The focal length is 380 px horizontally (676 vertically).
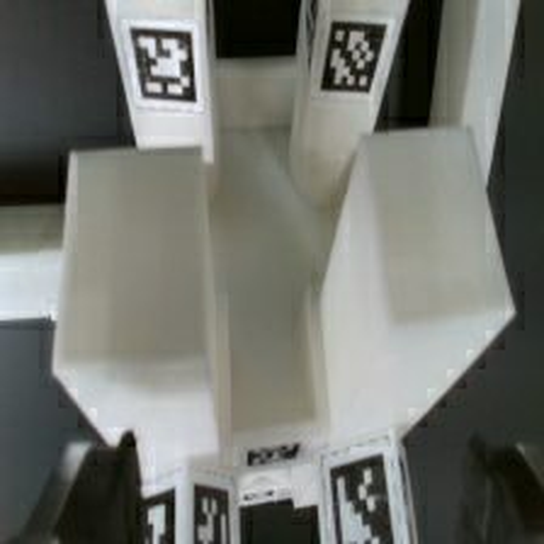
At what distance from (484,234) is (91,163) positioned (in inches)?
4.20

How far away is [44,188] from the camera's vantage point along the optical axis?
0.195 metres

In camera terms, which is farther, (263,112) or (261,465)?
(263,112)

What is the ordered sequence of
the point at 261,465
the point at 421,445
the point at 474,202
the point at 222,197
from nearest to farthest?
the point at 474,202, the point at 261,465, the point at 222,197, the point at 421,445

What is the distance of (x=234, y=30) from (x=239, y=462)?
0.376 feet

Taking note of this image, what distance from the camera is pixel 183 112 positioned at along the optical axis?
16.8cm

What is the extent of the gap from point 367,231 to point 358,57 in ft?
0.221

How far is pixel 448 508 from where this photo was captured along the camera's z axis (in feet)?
1.035

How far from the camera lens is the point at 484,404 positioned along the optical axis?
0.942 ft

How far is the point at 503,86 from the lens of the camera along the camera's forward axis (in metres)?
0.184

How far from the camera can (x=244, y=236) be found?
0.637 ft

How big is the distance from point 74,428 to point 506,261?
0.929 feet

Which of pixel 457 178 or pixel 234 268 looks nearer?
pixel 457 178

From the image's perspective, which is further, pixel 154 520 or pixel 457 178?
pixel 154 520

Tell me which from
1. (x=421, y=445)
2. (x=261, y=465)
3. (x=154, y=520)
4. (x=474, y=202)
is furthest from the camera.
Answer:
(x=421, y=445)

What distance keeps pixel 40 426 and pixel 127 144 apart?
0.396ft

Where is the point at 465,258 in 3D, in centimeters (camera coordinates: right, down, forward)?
(5.0, -0.1, 10.3)

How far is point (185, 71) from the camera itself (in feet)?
0.505

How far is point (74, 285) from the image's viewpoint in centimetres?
9.8

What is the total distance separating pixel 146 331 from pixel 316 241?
116 mm

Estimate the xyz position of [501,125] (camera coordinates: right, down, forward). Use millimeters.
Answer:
(131, -47, 223)

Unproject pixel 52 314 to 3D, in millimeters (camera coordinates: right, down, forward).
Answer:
(-104, 12, 179)

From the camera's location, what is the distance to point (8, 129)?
18.5 cm
